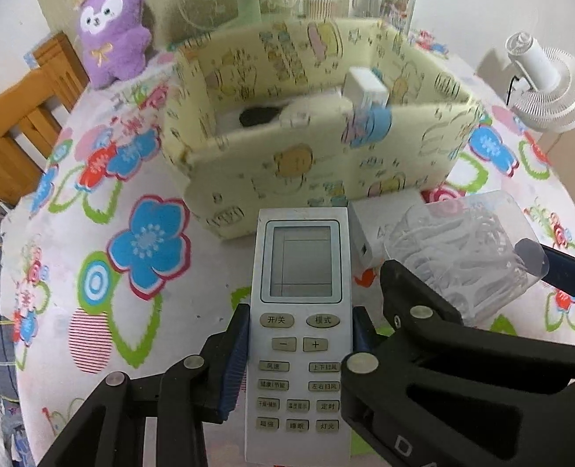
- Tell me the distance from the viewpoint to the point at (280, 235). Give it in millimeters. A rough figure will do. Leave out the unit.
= 126
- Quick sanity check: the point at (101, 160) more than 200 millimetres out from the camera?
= Yes
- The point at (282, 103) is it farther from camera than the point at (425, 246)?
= Yes
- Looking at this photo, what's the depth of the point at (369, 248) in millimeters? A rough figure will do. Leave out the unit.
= 169
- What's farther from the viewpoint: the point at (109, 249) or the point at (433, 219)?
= point at (109, 249)
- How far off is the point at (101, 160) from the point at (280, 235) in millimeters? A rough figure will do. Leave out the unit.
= 272
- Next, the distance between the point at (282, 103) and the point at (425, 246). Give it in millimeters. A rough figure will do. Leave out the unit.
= 207
